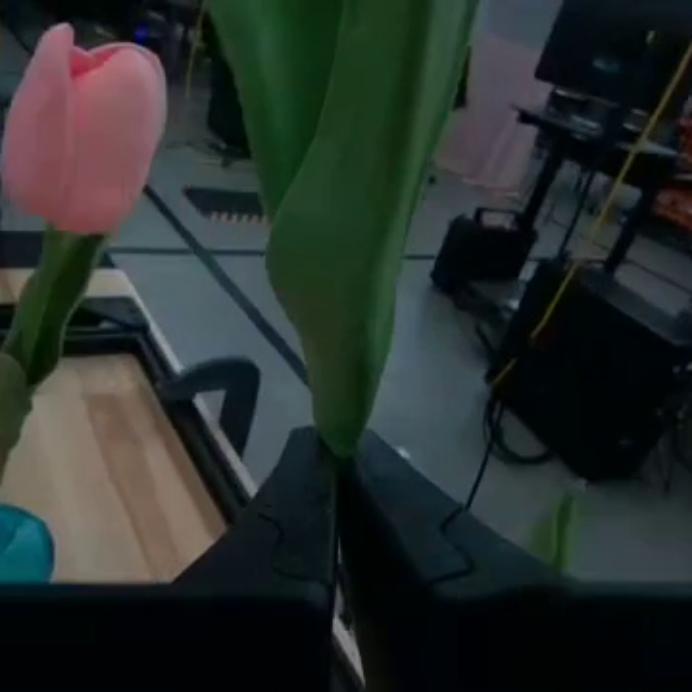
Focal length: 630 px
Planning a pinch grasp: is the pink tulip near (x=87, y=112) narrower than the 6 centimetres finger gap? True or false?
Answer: True.
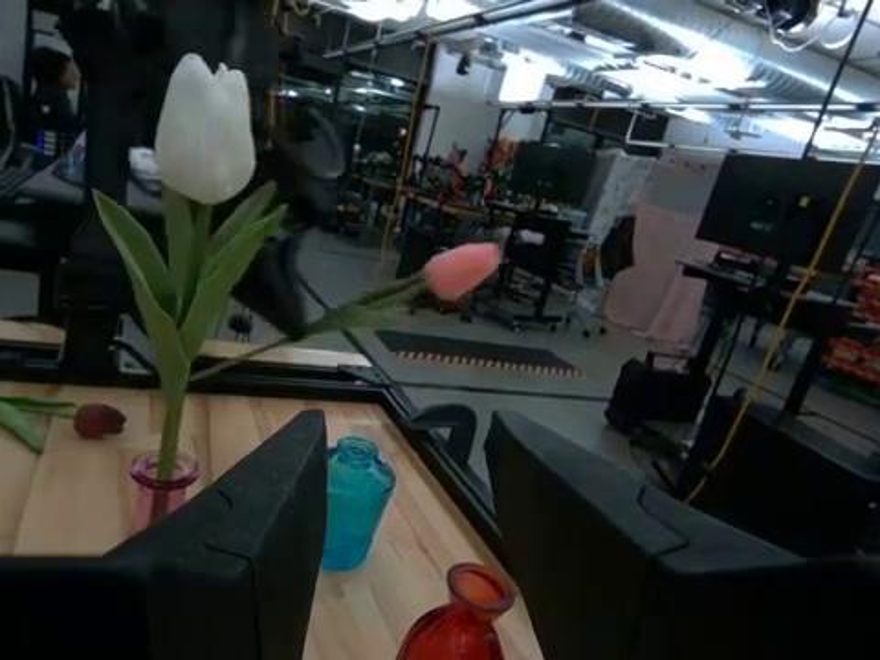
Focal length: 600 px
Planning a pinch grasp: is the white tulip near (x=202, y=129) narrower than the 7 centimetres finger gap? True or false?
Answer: True.
